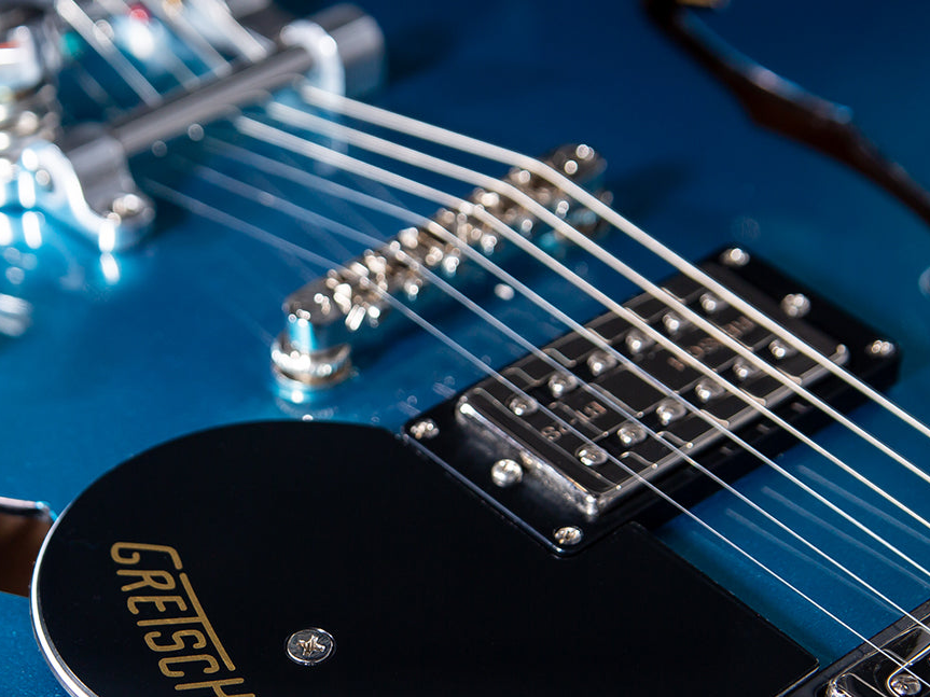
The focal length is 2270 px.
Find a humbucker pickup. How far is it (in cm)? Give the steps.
Location: (653, 401)
Endpoints: (459, 473), (863, 324)
Span in the image = √((863 − 459)² + (473 − 324)²) = 431 px
Actual span ≈ 8.0 cm
Depth = focal length × actual span ÷ span in the image = 2270 × 8.0 ÷ 431 = 42.1 cm
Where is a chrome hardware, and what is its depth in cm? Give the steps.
Location: (406, 260)
Endpoints: (275, 359), (599, 155)
Span in the image = √((599 − 275)² + (359 − 155)²) = 383 px
Actual span ≈ 7.6 cm
Depth = focal length × actual span ÷ span in the image = 2270 × 7.6 ÷ 383 = 45.0 cm
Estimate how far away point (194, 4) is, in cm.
52.6
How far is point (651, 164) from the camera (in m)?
0.489
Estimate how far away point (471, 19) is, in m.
0.538
